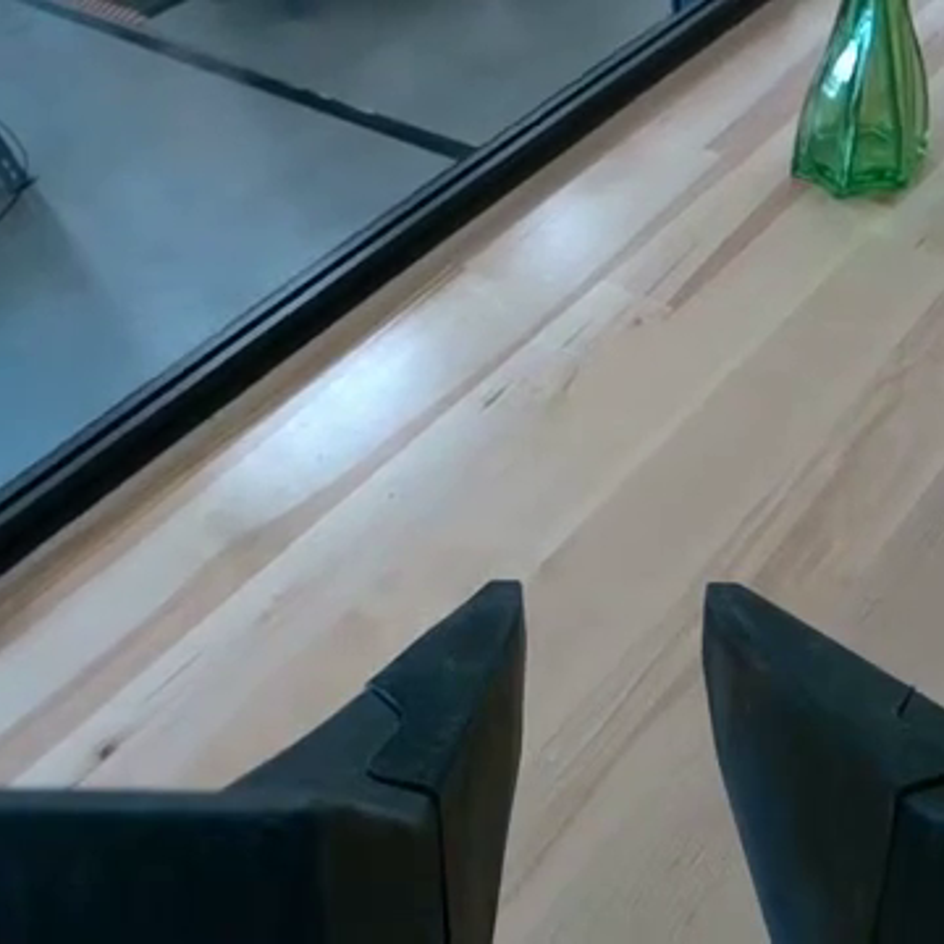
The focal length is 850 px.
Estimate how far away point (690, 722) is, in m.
0.27
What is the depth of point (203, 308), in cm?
207.9
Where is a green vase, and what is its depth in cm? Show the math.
Pixel: (864, 132)
Edge pixels: (808, 98), (926, 98)
Size in the image = 926 - 808 = 118 px
Real size ≈ 5.6 cm
Distance from the camera = focal length * real size / size in the image = 850 * 5.6 / 118 = 40.3 cm
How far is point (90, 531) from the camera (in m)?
0.37
